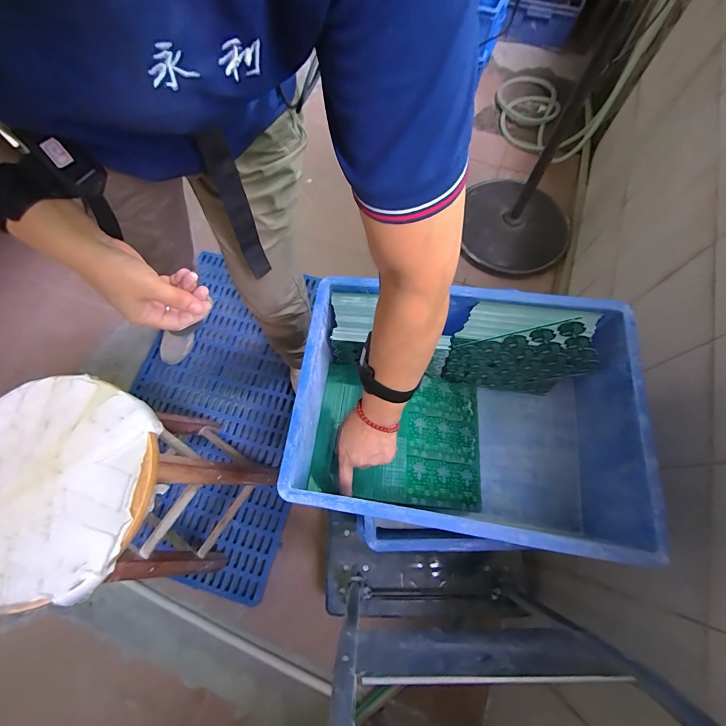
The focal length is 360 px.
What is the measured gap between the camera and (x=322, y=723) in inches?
31.56

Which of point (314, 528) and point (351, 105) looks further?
point (314, 528)

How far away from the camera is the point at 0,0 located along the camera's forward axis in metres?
0.158

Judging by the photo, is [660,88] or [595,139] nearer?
[660,88]

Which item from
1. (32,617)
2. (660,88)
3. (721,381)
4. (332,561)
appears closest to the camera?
(721,381)

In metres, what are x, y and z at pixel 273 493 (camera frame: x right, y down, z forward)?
(-0.262, 0.379, 1.046)

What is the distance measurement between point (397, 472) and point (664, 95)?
4.700ft

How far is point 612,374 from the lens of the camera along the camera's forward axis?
0.536m

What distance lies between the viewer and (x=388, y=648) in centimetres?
45.4

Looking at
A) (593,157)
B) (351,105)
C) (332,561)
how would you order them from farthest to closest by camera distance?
(593,157), (332,561), (351,105)

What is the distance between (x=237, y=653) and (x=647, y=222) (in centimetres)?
150.9

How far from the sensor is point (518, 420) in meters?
0.644

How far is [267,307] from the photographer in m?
0.739

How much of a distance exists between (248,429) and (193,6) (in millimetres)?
1022

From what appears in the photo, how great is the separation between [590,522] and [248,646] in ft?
2.861

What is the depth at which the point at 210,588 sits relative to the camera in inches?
36.71

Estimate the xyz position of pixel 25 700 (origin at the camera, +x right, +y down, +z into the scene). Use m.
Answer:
(-0.896, 0.895, 0.953)

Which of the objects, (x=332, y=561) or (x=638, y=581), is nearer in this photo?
(x=638, y=581)

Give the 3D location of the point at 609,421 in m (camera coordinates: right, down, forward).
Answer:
(0.371, 0.088, 0.542)

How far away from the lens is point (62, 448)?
18.77 inches

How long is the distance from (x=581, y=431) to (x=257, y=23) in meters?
0.669

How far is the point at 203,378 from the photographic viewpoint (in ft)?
3.761

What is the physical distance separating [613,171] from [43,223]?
1656 mm
